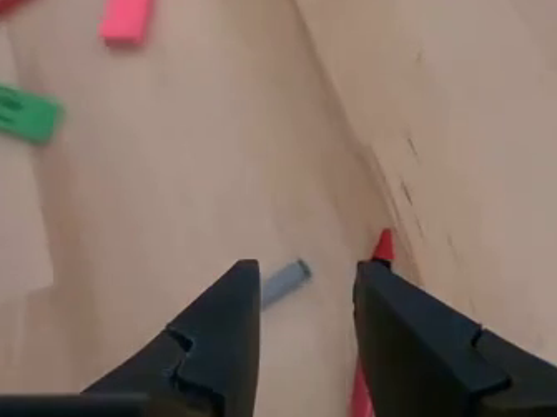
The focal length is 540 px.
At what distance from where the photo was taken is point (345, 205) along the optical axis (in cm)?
22.3

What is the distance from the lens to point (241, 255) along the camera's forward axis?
0.720ft

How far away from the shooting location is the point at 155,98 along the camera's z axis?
245mm

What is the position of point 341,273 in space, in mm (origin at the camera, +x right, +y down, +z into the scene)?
(25, 25, 214)

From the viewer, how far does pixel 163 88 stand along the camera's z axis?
0.247m

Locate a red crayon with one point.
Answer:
[366, 369]

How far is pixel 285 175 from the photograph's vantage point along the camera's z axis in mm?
229

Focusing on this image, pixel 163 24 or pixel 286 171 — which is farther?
pixel 163 24

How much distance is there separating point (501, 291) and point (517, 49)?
110 millimetres

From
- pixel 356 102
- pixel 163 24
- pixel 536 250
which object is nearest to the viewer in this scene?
pixel 536 250

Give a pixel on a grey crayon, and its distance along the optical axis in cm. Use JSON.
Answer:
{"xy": [286, 281], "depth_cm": 21.3}

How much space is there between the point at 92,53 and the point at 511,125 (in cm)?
19.5

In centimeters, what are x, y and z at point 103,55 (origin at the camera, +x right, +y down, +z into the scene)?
(-8.4, -7.4, 25.5)

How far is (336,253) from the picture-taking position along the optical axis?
0.712 ft

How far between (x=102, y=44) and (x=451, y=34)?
0.165m

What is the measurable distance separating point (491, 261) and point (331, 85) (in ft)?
0.329

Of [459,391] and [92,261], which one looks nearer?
[459,391]

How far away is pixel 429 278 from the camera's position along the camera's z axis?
8.33 inches

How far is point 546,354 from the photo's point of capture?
200 millimetres
